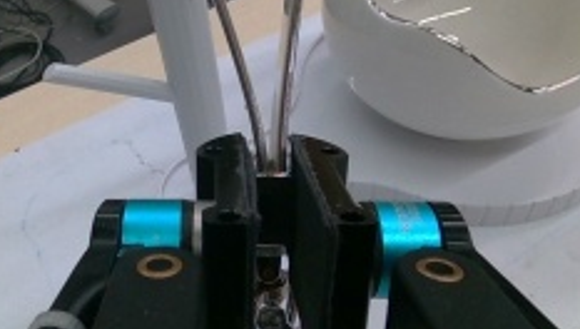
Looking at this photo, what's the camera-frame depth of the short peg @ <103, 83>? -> About 187mm
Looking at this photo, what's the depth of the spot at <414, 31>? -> About 216mm
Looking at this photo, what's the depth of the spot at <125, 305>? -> About 62mm
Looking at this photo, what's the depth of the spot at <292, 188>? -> About 106mm
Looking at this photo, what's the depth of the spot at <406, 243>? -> About 85mm
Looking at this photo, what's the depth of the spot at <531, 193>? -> About 265mm
